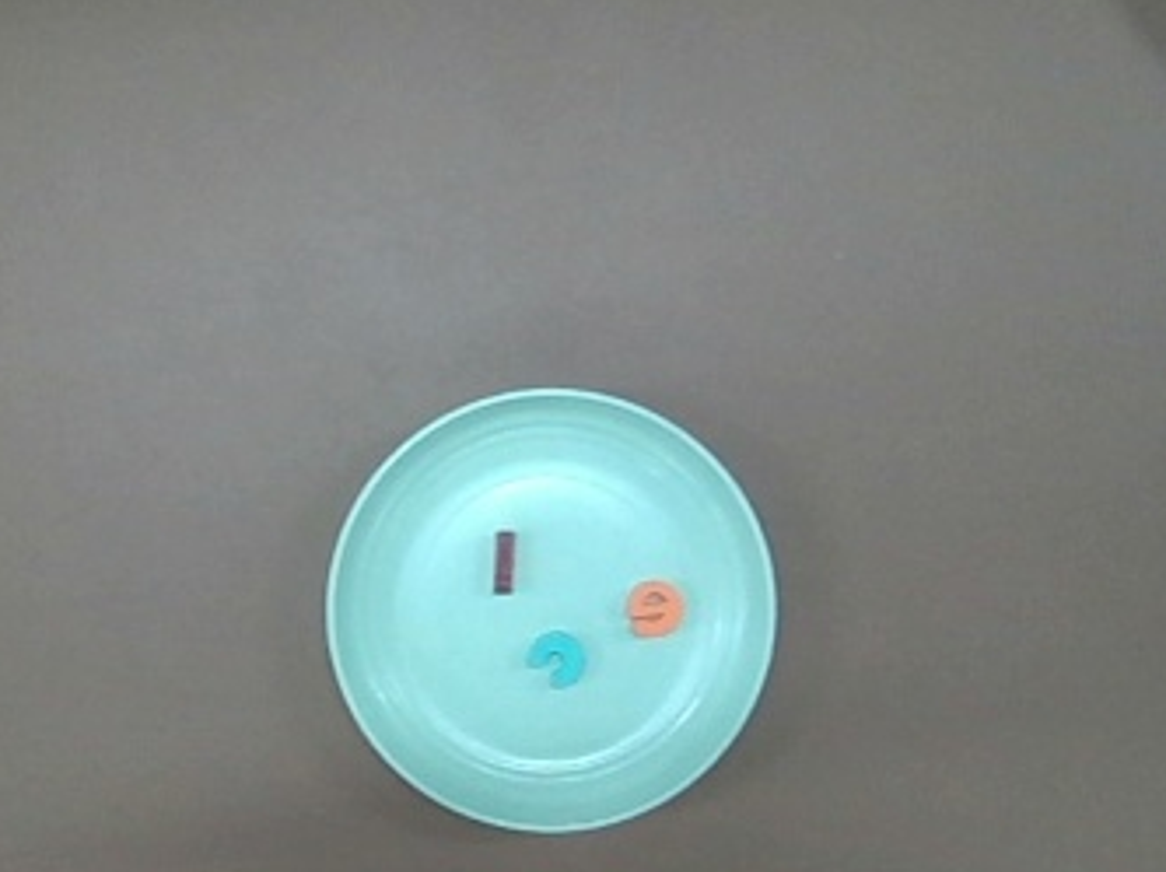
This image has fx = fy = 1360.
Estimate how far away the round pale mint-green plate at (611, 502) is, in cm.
60.4
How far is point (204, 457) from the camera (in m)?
0.628
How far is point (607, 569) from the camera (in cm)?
61.8
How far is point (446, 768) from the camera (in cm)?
61.6
